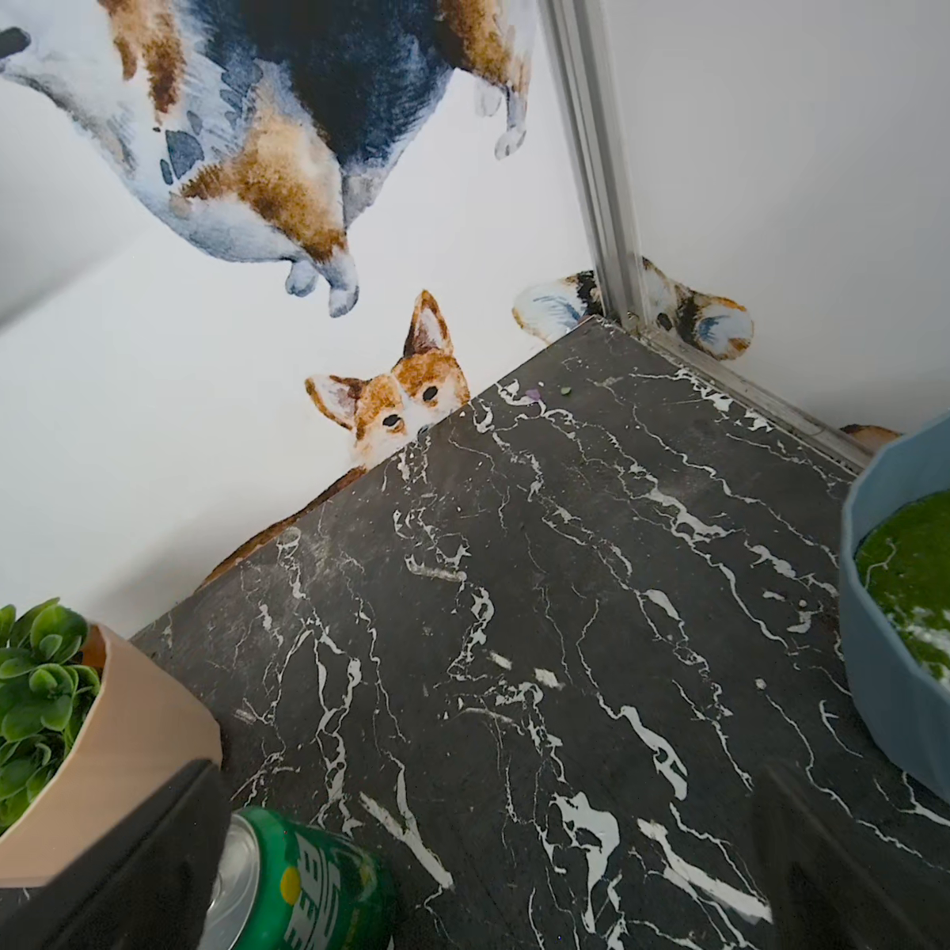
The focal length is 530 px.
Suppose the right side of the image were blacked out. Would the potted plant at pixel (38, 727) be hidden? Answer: No.
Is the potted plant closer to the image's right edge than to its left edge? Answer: No.
